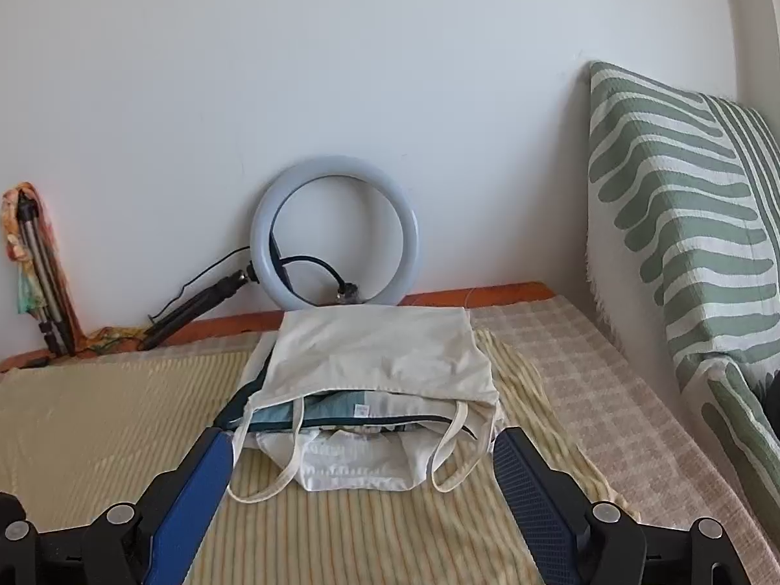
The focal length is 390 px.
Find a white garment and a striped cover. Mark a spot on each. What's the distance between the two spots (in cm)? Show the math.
White garment: pixel (415, 369), depth ≈ 42.3 cm
Striped cover: pixel (689, 176), depth ≈ 45.0 cm
Difference across the image ≈ 55.8 cm
Depth difference = 45.0 − 42.3 = 2.7 cm
Total distance = √(difference across the image² + depth difference²) = √(55.8² + 2.7²) = 55.9 cm
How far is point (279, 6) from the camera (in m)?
0.416
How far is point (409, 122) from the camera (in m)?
0.549
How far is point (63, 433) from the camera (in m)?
0.421
